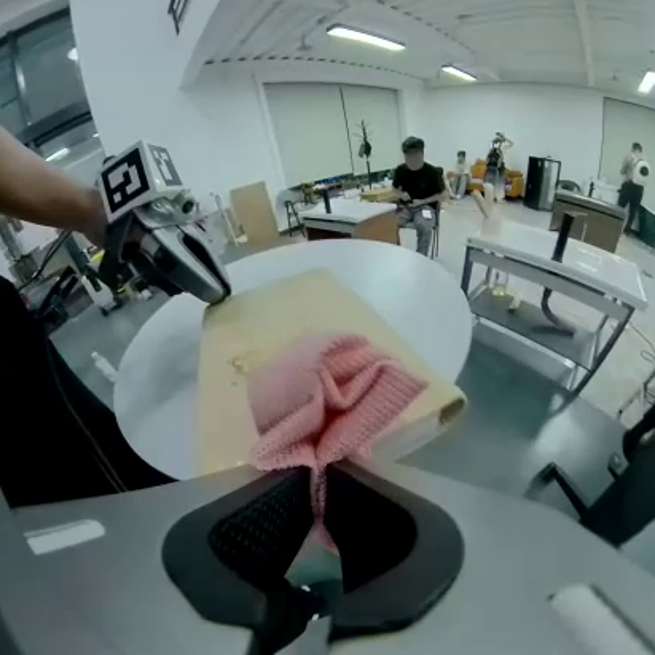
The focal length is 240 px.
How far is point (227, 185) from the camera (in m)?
3.205
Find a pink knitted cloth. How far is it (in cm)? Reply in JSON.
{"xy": [329, 392], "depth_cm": 10.0}
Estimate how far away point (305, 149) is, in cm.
370.9
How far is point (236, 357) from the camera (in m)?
0.190
